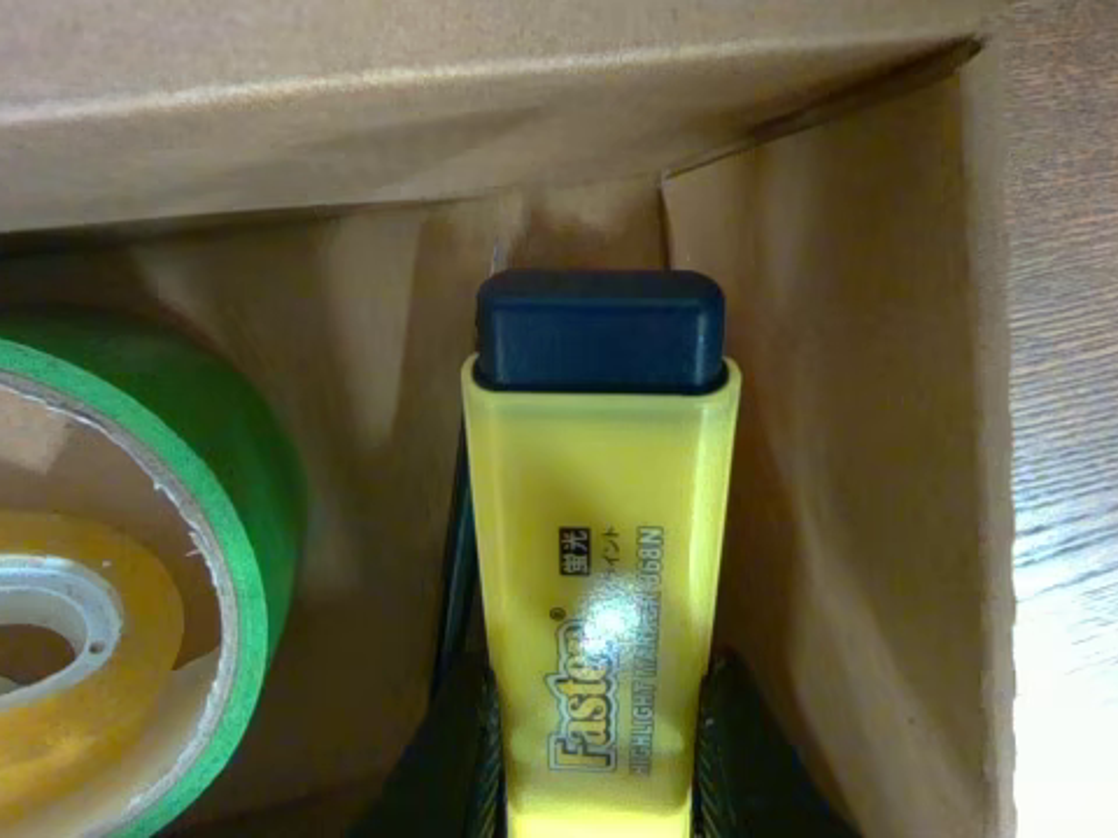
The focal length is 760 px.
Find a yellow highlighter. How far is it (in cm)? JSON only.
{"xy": [597, 380], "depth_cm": 7.2}
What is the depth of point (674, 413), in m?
0.07
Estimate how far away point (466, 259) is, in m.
0.16
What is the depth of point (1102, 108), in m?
0.19
